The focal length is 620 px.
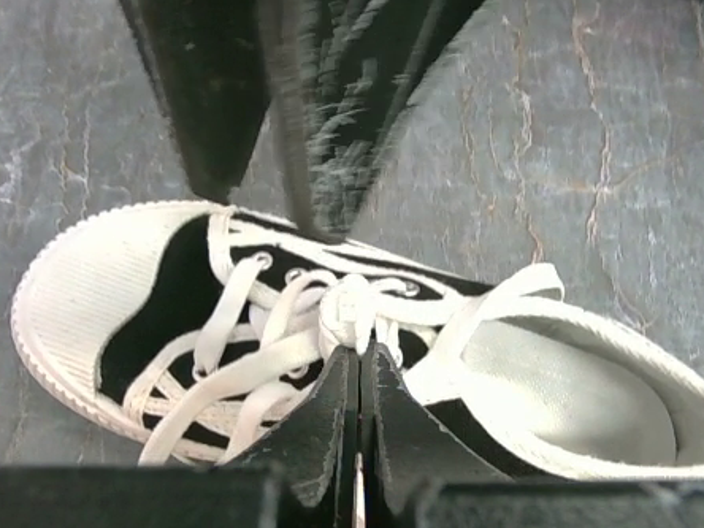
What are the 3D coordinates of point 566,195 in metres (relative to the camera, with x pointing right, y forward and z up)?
(0.102, 0.292, 0.032)

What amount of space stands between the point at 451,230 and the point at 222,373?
0.142 metres

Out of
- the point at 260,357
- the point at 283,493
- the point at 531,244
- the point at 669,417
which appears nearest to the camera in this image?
the point at 283,493

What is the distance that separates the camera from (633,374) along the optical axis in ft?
0.686

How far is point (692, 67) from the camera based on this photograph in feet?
1.092

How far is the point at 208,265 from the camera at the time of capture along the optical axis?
8.65 inches

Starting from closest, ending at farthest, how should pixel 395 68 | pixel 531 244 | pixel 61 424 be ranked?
pixel 395 68 → pixel 61 424 → pixel 531 244

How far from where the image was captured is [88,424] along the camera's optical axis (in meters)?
0.234

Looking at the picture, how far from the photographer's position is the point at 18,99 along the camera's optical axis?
29.6cm

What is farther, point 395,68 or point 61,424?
point 61,424

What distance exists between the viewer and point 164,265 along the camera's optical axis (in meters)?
0.224

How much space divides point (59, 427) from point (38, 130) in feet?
0.455

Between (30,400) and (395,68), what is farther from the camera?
(30,400)

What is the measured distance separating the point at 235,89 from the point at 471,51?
0.218 m

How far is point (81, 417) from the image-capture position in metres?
0.236

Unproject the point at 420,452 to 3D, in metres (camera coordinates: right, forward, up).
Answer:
(0.009, 0.084, -0.026)

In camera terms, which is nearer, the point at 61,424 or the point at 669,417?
the point at 669,417

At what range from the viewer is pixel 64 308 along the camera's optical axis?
212mm

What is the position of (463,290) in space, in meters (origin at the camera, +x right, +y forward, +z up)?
(0.033, 0.185, -0.008)

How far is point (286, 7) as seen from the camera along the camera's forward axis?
9.7 centimetres

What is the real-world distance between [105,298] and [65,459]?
2.54 inches

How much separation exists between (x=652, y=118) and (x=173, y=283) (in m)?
0.251

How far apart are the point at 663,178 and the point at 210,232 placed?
0.219m
